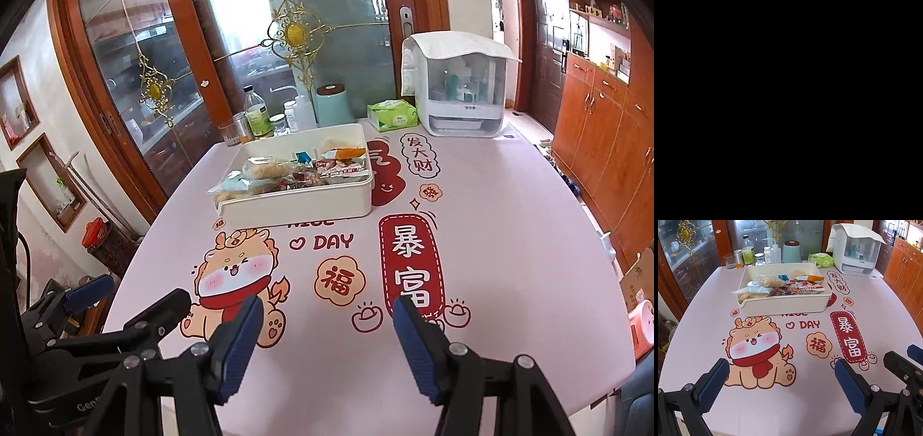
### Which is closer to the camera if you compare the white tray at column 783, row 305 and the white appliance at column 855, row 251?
The white tray.

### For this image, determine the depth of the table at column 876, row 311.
19.3 inches.

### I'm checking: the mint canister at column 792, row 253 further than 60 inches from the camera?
No.

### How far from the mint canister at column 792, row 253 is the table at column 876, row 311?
20.8 inches.

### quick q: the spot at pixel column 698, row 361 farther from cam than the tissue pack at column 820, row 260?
No.

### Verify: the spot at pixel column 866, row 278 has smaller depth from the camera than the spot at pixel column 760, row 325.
No.

